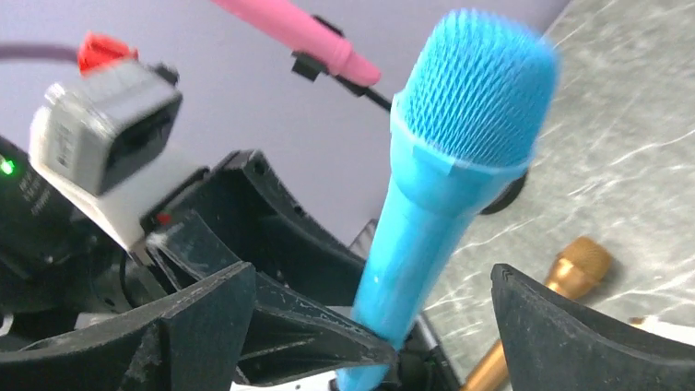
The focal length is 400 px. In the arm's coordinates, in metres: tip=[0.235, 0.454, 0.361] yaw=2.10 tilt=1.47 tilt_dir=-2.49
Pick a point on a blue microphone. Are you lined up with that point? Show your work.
Blue microphone: at (473, 100)
Spot straight below the gripper: (670, 379)
Error right in the image: about 0.065 m, ignoring height (the point only appears left of the landing spot because of the viewpoint)
Error up in the image: about 0.024 m
Image right, in the arm's axes = (cos(yaw), sin(yaw)) = (cos(2.10), sin(2.10)) = (-0.505, 0.863)
Image up, in the arm's axes = (-sin(yaw), cos(yaw)) = (-0.863, -0.505)
Move = error right * image right + error up * image up = 0.065 * (-0.505, 0.863) + 0.024 * (-0.863, -0.505) = (-0.054, 0.044) m
Goal = tip + move = (0.235, 0.454) + (-0.054, 0.044) = (0.181, 0.498) m
Distance to move = sqrt((-0.054)^2 + 0.044^2) = 0.070 m
Lined up (within 0.02 m)? 0.070 >= 0.02, so no
